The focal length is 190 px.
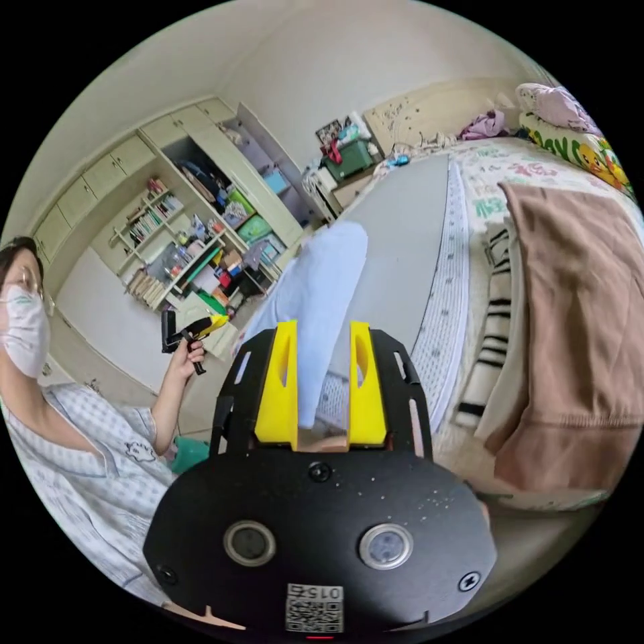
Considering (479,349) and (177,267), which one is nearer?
(479,349)

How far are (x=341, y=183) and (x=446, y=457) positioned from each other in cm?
339.5

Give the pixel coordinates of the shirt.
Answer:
(318,295)

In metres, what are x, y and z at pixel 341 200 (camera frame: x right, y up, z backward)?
(0.337, 1.987, -2.547)

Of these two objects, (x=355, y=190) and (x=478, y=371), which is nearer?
(x=478, y=371)

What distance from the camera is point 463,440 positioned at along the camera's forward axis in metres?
0.19

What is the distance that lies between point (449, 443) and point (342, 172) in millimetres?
3502

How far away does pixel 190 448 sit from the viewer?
135.2 cm

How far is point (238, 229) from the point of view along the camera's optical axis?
3.04m

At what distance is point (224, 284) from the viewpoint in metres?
3.27

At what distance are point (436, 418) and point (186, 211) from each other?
14.441ft

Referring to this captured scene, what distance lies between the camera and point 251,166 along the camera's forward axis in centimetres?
275.9

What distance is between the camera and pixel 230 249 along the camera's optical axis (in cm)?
307.0

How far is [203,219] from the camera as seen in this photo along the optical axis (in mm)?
2745

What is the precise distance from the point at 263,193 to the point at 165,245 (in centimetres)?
214.5

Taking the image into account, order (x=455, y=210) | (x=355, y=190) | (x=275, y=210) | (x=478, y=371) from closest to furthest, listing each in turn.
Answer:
1. (x=478, y=371)
2. (x=455, y=210)
3. (x=355, y=190)
4. (x=275, y=210)

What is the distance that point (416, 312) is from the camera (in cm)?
32.8

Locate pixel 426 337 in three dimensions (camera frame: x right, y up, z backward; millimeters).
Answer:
(182, -15, -289)
